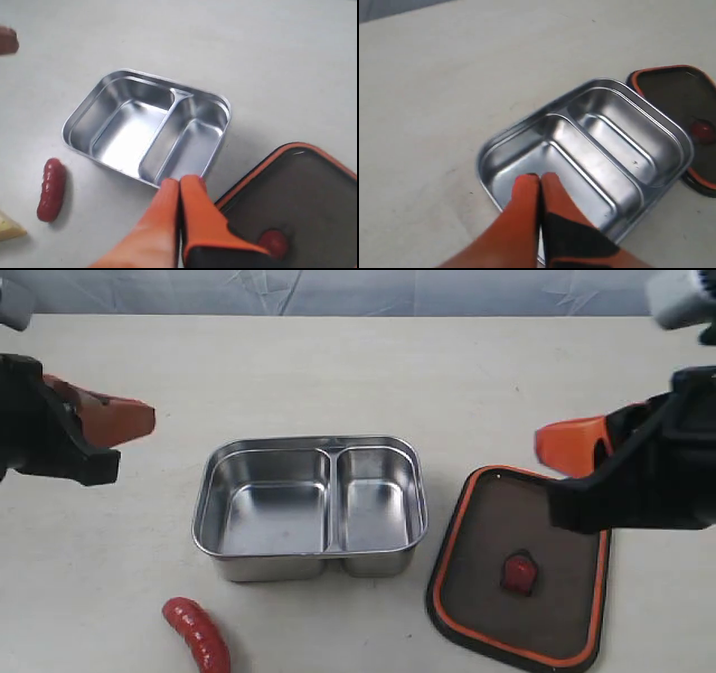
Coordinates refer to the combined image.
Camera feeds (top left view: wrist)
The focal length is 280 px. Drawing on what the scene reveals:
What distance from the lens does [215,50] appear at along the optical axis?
0.52 meters

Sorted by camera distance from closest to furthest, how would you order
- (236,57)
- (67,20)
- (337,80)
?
(337,80)
(236,57)
(67,20)

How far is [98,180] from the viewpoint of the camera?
419mm

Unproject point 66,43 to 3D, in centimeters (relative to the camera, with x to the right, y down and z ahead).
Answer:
(-24.6, -19.8, 61.6)

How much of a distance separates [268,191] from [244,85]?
181mm

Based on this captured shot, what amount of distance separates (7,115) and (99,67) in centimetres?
18.9

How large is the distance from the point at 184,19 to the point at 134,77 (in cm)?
22.2

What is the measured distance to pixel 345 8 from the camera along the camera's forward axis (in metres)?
0.51

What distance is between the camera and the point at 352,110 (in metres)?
0.40

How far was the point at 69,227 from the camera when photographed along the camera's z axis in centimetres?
38.8

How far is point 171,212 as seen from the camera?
0.292 feet

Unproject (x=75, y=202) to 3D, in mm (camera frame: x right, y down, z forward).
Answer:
(-146, 96, 406)

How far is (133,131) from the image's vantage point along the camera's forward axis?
450 mm

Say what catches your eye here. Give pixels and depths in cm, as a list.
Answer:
- yellow cheese [7, 225]: 37.7 cm
- red sausage [51, 187]: 39.6 cm
- steel lunch box [148, 126]: 45.0 cm
- dark lid [300, 197]: 34.9 cm

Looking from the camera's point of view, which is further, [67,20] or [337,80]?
[67,20]

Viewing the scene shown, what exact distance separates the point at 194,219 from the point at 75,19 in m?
0.69

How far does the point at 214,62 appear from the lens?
500 mm

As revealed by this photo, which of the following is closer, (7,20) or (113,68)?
(113,68)
